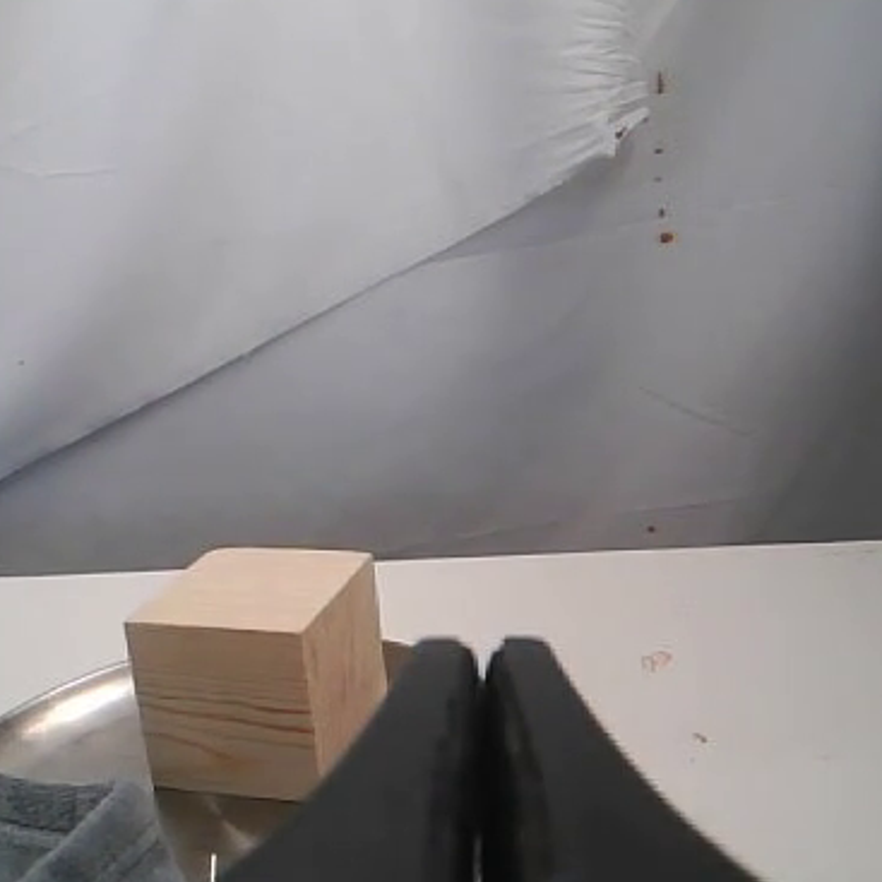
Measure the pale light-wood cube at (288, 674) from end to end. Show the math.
Actual size ≈ 11.4 cm
Edge pixels: (135, 674), (383, 674)
Size in the image = 383 − 135 = 248 px
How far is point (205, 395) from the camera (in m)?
0.975
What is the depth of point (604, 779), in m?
0.087
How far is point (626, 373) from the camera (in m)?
0.952
